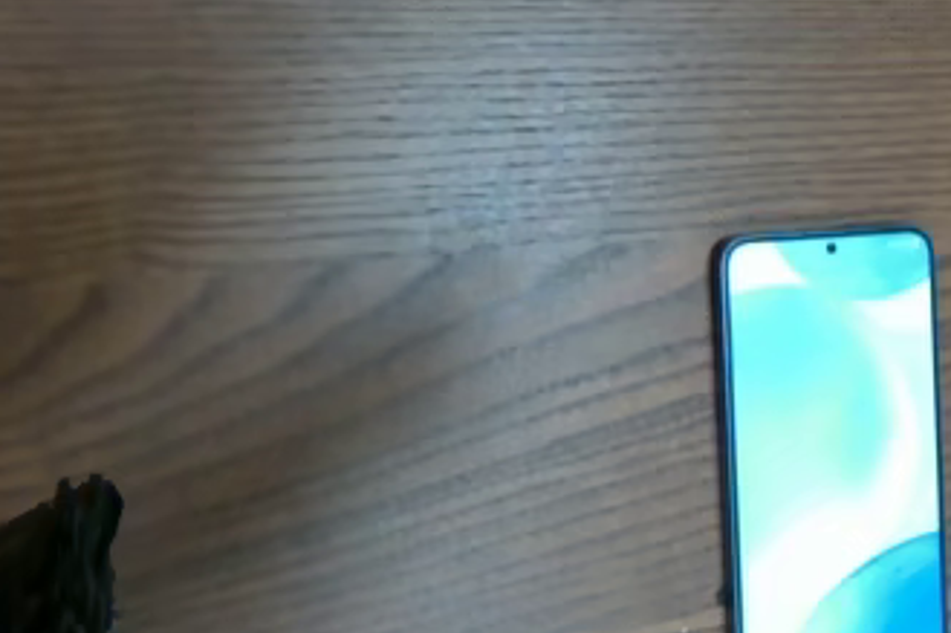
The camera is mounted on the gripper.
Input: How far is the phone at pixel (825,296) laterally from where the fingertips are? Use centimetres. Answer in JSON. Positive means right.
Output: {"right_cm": 8.2}
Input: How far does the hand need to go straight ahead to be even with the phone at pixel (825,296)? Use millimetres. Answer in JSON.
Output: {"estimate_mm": 185}
